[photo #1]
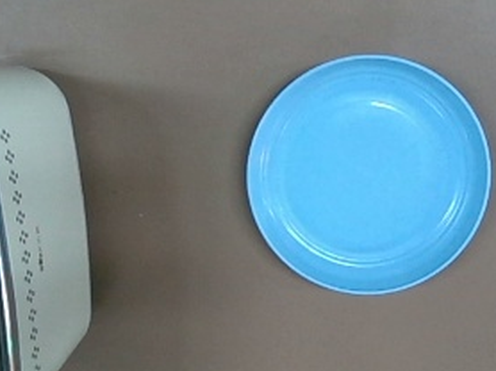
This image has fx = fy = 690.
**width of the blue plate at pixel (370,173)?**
approximately 20 cm

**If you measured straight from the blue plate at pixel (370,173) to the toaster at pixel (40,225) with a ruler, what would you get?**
approximately 26 cm

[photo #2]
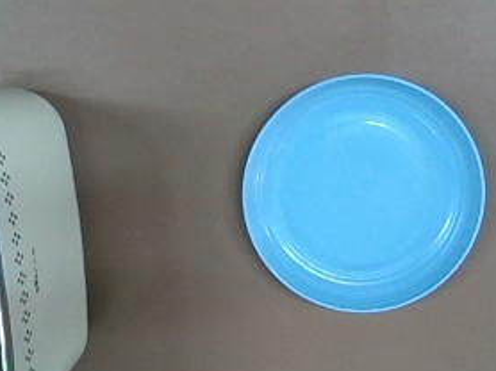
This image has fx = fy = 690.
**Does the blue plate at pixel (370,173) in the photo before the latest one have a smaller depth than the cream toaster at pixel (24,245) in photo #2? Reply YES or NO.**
NO

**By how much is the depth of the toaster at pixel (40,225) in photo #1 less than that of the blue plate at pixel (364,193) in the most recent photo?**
11 cm

